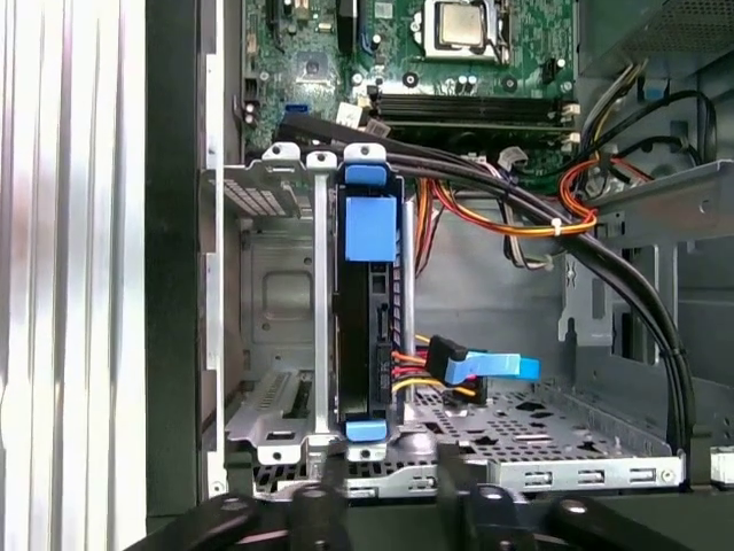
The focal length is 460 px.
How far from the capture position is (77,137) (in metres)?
0.332

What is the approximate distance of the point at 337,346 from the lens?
19.0 centimetres

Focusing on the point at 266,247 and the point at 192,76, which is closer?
the point at 192,76

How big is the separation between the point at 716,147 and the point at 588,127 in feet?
0.325

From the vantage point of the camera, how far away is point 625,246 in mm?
281

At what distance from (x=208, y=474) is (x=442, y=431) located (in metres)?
0.133

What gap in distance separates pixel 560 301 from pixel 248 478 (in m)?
0.274

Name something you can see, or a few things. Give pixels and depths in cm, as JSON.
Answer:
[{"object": "disk", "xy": [371, 333], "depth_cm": 19.0}]

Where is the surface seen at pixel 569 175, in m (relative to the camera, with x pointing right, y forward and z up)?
(0.139, 0.311, 0.073)

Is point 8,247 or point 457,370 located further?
point 8,247

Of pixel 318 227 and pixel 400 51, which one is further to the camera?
pixel 400 51

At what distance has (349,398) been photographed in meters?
0.189

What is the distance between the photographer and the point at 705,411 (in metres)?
0.220

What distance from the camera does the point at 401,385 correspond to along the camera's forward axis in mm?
189

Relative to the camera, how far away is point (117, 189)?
334 mm

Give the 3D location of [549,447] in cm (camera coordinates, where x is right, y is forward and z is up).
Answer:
(9.3, 22.9, -8.4)

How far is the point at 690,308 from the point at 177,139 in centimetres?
31.0

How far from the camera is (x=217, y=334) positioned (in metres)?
0.173
